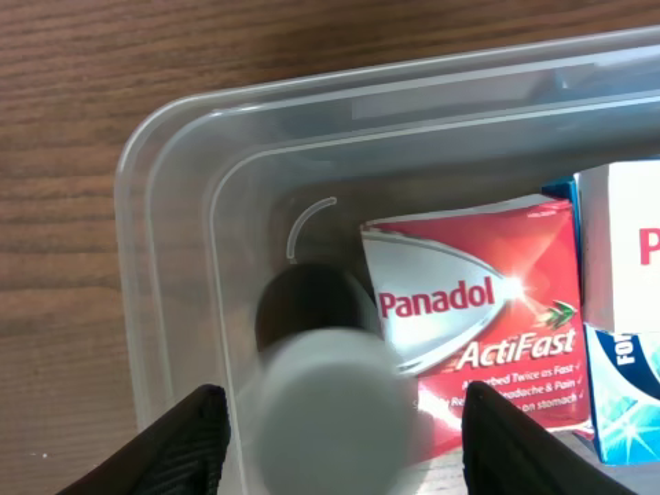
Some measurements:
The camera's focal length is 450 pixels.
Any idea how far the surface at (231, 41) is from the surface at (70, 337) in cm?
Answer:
15 centimeters.
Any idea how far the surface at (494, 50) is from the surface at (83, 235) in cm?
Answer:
19 centimeters.
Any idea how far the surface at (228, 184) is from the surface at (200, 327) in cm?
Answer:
6 centimeters.
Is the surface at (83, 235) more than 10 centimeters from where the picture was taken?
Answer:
Yep.
